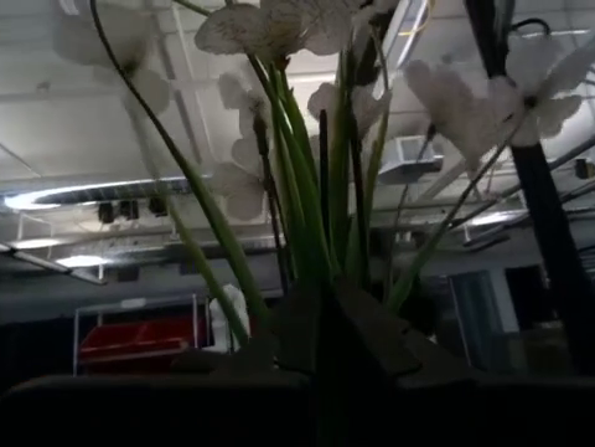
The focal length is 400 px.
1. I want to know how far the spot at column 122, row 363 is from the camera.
3.65 m
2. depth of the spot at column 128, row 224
4.35 m
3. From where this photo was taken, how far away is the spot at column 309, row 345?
0.07 m
